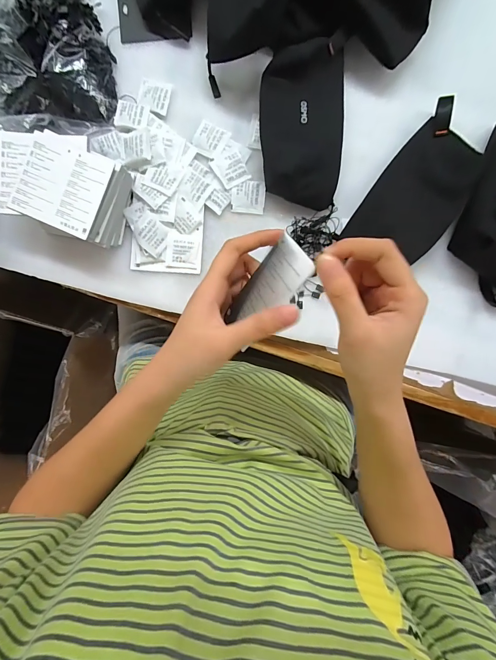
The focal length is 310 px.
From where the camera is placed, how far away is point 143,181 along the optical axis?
0.389 metres

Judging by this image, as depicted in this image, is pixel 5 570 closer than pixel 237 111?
Yes

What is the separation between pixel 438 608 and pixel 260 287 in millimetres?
279

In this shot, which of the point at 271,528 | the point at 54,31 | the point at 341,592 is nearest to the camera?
the point at 341,592

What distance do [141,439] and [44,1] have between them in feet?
1.620

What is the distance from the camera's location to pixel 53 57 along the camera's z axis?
354 mm

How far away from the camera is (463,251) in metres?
0.378

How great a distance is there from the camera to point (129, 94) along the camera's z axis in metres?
0.395

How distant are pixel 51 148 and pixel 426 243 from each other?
1.458 ft

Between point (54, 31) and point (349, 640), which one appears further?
point (54, 31)

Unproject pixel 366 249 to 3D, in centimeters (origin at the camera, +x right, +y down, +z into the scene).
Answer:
(7.9, -5.3, 20.7)

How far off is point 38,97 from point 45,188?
4.62 inches

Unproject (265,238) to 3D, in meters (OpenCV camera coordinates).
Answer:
(0.014, -0.073, 0.248)

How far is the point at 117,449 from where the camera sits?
0.277 meters

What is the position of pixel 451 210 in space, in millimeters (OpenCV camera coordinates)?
(231, -135, 355)

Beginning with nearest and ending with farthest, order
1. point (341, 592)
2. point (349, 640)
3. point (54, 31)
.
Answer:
point (349, 640) → point (341, 592) → point (54, 31)

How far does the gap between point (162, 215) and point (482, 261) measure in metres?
0.391

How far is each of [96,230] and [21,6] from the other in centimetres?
26.5

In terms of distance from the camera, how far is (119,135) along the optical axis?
393 mm

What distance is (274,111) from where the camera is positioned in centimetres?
36.0

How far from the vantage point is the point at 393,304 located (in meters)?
0.214

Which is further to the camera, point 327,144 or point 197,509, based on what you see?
point 327,144

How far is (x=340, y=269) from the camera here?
8.07 inches
